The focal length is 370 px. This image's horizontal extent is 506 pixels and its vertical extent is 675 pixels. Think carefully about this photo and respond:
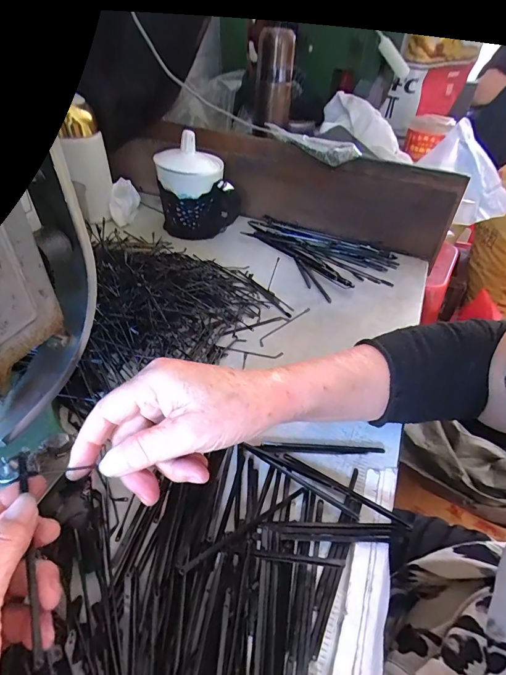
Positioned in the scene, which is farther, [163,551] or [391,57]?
[391,57]

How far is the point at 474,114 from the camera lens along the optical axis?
1.387 metres

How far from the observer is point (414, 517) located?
453mm

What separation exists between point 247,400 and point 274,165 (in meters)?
0.428

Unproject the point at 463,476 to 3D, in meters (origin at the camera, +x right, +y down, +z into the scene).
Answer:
(0.308, 0.203, 0.543)

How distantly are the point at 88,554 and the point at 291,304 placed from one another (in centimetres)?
30.9

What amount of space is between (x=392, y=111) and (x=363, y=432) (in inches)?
32.47

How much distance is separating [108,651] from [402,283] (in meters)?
0.458

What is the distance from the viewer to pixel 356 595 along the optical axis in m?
0.225

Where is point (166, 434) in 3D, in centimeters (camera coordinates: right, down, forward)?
(-4.9, 5.5, 21.1)

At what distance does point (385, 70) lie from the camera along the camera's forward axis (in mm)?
672

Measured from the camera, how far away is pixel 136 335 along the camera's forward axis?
0.354 meters

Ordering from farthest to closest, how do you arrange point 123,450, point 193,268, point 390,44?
point 390,44
point 193,268
point 123,450

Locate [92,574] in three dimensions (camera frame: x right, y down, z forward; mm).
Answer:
(-96, 142, 223)

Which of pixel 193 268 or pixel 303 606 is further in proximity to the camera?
pixel 193 268

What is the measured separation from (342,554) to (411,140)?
90.0 cm

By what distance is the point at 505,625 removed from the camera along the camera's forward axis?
0.676 ft

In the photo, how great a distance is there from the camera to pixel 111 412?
219mm

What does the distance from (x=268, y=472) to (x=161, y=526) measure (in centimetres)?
8.4

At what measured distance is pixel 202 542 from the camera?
240 mm

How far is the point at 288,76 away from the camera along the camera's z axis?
0.594 meters

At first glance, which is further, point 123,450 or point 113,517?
point 113,517

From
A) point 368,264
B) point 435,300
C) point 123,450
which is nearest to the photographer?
point 123,450
